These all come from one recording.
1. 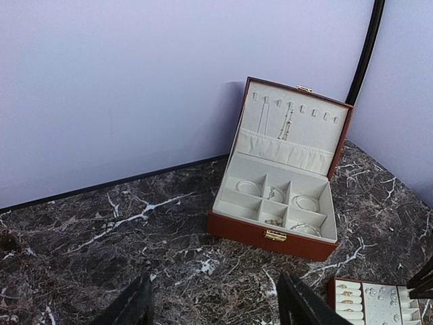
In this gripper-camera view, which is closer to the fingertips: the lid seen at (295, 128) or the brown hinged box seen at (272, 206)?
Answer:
The brown hinged box
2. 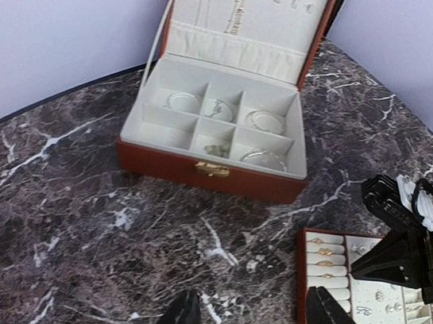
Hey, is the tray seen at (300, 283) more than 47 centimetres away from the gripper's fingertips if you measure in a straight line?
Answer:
No
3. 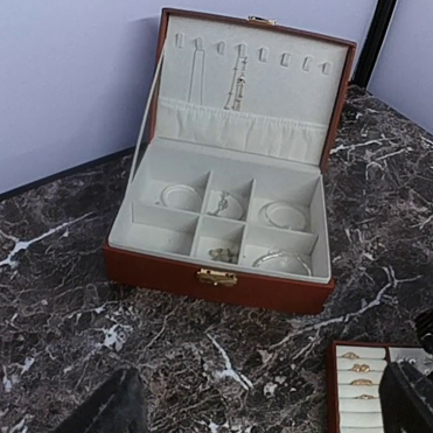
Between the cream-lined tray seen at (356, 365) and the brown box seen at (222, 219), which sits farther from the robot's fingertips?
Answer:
The brown box
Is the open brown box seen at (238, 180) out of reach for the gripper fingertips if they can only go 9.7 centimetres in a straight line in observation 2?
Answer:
Yes
